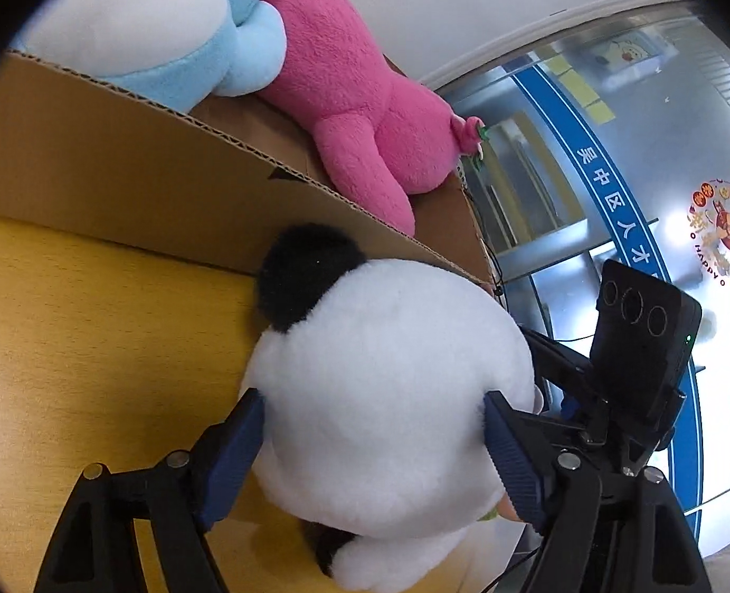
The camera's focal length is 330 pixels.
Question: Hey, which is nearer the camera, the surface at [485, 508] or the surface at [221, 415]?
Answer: surface at [485, 508]

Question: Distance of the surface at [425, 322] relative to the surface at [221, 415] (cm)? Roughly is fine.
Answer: 10

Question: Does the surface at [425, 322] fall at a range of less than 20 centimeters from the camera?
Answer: yep

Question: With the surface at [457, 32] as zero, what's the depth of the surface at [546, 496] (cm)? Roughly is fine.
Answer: -63

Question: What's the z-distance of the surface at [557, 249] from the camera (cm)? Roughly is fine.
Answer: 72

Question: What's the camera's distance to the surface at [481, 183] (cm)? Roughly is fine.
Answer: 87

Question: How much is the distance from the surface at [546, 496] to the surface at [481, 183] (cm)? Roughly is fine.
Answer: 95

